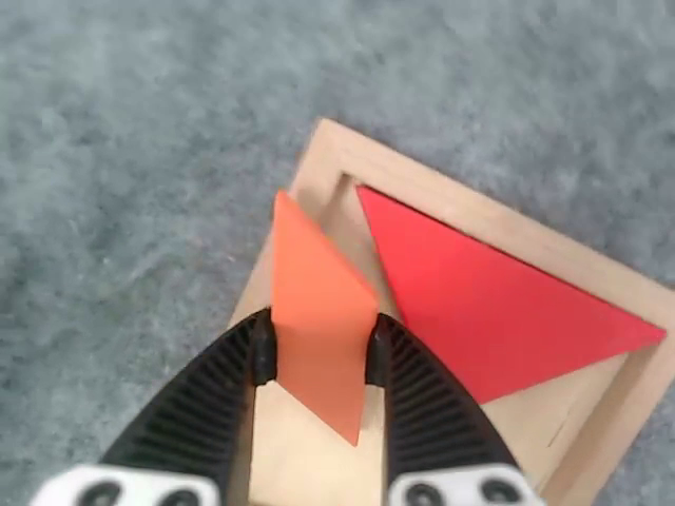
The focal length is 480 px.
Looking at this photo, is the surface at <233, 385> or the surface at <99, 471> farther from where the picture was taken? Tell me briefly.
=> The surface at <233, 385> is the more distant one.
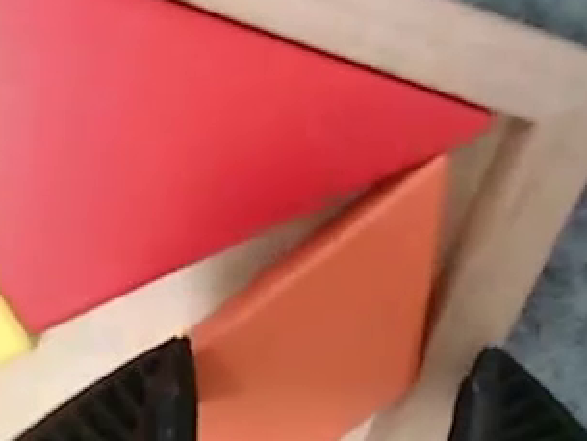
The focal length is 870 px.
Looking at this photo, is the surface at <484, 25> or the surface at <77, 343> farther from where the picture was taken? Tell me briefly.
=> The surface at <77, 343> is the more distant one.
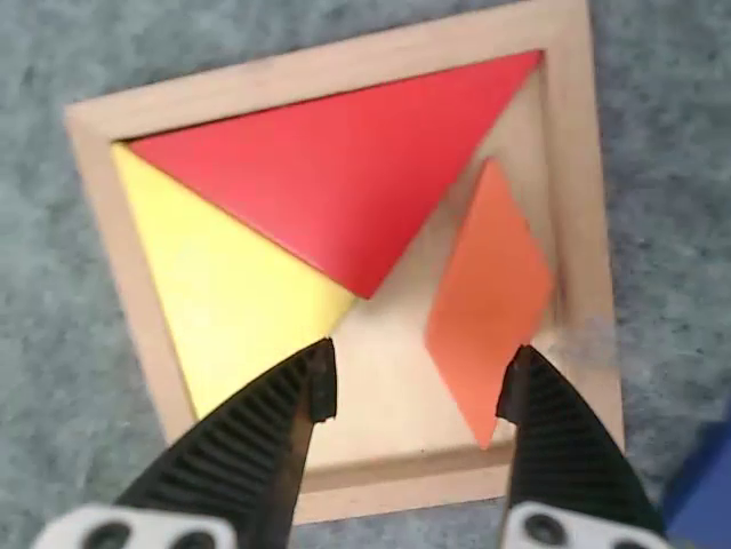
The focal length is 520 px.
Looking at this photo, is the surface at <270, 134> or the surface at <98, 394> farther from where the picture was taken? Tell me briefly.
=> The surface at <98, 394> is the more distant one.
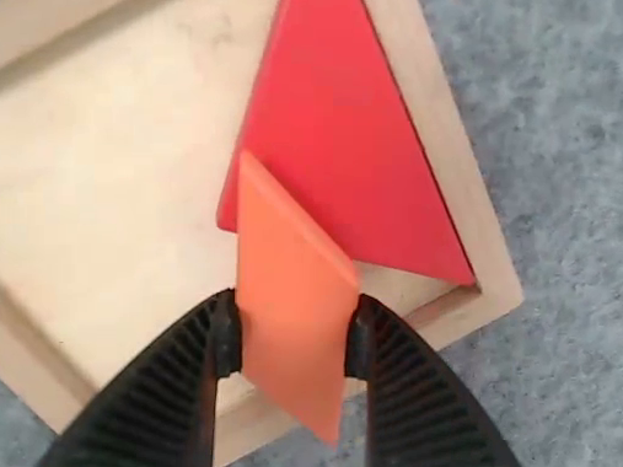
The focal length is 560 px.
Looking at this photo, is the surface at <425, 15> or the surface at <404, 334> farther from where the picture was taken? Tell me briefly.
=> The surface at <425, 15> is the more distant one.
